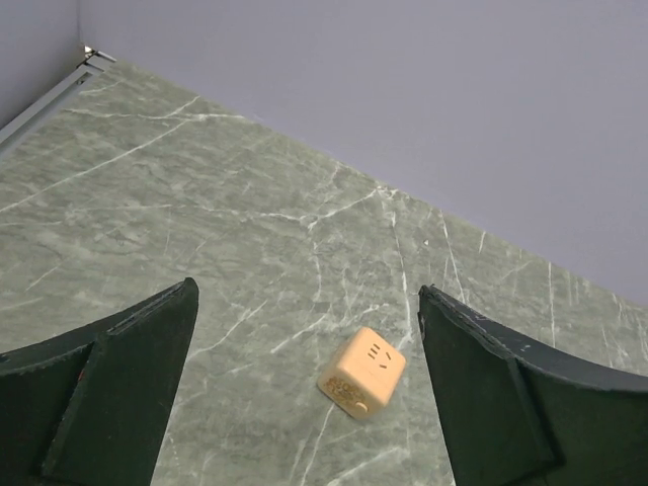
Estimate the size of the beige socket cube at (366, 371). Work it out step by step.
Physical size ≈ 7.5 cm
Edge pixels: (339, 404), (390, 344)
Apparent size = sqrt((390 - 339)^2 + (404 - 344)^2) = 79 px
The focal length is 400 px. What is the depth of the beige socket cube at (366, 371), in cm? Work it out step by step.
Depth = focal length * physical size / apparent size = 400 * 7.5 / 79 = 38.0 cm
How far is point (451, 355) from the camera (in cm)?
11.1
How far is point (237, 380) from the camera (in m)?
0.36
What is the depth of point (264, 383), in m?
0.37
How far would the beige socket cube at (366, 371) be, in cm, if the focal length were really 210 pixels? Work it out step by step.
Depth = focal length * physical size / apparent size = 210 * 7.5 / 79 = 19.9 cm
